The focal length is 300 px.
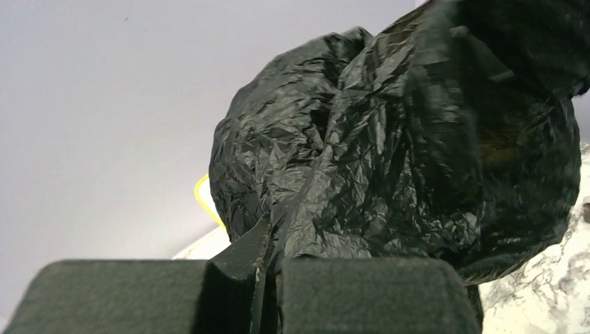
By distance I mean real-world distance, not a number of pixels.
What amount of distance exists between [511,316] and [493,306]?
2.3cm

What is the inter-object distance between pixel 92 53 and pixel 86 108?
0.10 meters

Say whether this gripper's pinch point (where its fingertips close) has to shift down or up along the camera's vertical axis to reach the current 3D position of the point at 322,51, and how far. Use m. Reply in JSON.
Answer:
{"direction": "up", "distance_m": 0.077}

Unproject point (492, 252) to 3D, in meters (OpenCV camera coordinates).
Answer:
(0.075, 0.032, 0.115)

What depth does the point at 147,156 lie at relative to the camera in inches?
24.70

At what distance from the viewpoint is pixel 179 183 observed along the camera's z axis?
68.8 cm

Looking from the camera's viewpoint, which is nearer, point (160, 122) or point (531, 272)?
point (531, 272)

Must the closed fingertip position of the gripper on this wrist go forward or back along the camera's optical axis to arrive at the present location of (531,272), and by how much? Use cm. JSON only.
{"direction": "forward", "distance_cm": 31.5}

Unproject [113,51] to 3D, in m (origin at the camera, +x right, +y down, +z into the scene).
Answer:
(-0.320, -0.207, 0.517)

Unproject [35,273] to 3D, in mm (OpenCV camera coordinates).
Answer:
(-550, 216, 625)

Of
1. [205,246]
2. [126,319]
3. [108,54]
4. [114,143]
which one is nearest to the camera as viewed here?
[126,319]

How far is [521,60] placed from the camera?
111 mm

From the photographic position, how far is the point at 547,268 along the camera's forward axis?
46.1 centimetres

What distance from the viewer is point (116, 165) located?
606mm

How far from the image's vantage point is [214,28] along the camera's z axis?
57.9cm

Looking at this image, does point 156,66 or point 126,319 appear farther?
point 156,66

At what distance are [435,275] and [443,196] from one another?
0.09 metres

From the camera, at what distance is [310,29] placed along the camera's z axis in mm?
674

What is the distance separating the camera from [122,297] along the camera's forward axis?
31 millimetres

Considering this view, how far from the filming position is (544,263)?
0.47 metres

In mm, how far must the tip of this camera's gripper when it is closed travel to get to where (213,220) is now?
672

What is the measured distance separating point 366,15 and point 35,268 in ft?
3.03

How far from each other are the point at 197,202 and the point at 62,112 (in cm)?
32.6

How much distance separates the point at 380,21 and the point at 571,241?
1.986ft

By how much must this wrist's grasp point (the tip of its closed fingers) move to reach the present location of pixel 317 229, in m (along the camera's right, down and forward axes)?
(0.014, 0.000, -0.051)

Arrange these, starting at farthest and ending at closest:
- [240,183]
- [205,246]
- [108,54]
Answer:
[205,246]
[108,54]
[240,183]

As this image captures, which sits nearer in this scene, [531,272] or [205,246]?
[531,272]
